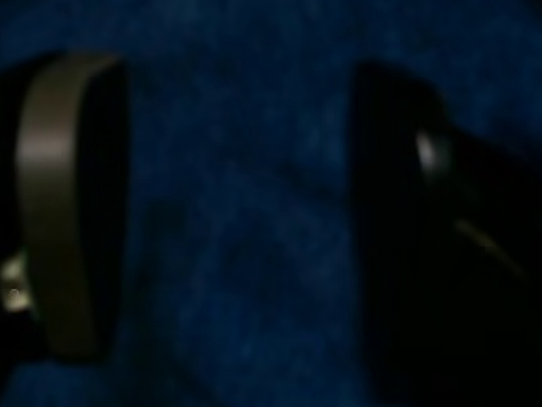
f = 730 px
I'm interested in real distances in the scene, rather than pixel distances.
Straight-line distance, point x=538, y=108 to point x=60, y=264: 7.1 cm.
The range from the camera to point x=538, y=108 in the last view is 10.7 cm.
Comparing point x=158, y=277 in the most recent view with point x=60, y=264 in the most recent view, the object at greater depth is point x=158, y=277 in the most recent view.
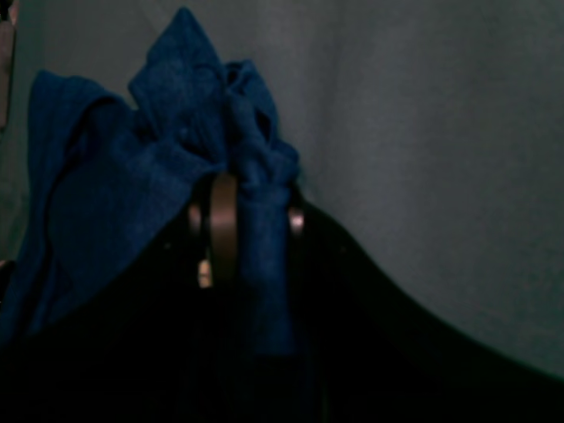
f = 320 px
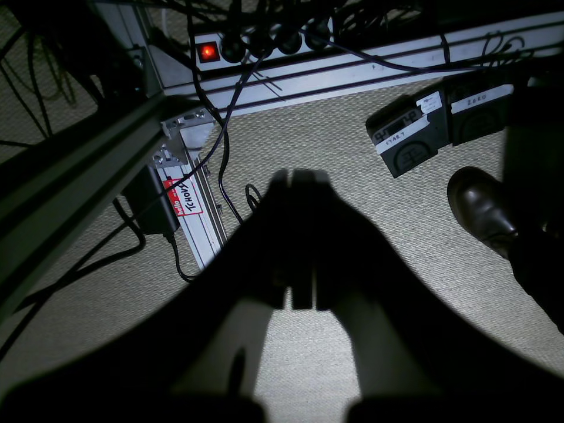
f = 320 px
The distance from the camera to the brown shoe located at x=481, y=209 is 64.9 cm.
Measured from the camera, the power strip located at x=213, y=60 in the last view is 48.8 cm away.
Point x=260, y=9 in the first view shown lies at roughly 13.2 cm from the camera.
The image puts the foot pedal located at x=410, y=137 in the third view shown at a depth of 57.9 cm.
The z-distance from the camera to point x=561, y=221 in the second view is 8.5 cm.
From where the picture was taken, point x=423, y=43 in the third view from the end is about 11.7 cm away.
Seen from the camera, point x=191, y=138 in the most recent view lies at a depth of 56.3 cm.
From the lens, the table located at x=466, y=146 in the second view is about 9.7 cm away.
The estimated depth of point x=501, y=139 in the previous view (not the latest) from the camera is 9.3 cm.
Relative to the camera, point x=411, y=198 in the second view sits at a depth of 10.5 cm.
